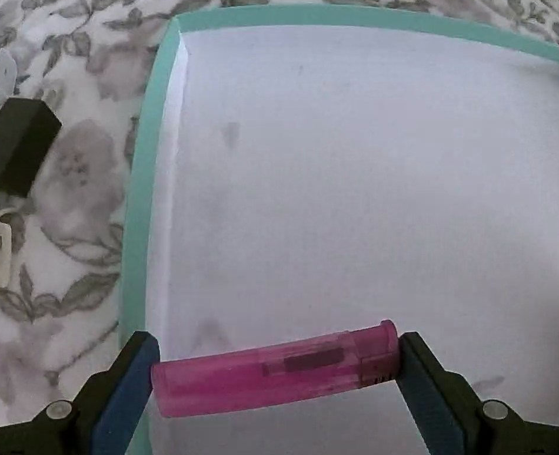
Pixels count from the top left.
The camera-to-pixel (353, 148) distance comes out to 16.8 cm.
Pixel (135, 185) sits 13.5 cm from the camera.
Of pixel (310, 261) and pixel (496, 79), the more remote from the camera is pixel (496, 79).
